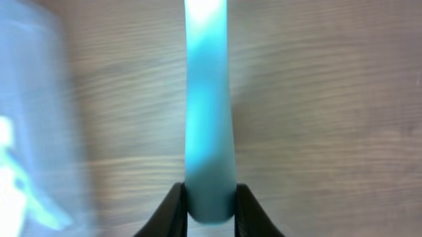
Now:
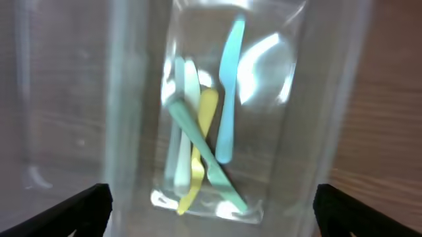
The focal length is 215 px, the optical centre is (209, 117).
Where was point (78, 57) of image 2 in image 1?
out of view
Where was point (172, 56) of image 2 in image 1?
out of view
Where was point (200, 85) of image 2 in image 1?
out of view
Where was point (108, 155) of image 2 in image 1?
out of view
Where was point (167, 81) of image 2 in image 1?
out of view
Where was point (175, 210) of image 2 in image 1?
out of view
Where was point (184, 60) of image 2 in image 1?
out of view
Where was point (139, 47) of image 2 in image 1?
out of view
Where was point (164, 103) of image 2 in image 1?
out of view
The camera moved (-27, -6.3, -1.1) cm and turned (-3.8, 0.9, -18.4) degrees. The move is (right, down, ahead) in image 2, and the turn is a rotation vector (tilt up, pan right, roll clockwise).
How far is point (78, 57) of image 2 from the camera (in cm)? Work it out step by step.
In image 1: out of view, so can't triangulate
Depth ≈ 27.1 cm
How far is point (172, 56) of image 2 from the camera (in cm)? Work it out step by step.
In image 1: out of view, so can't triangulate
Depth ≈ 26.2 cm
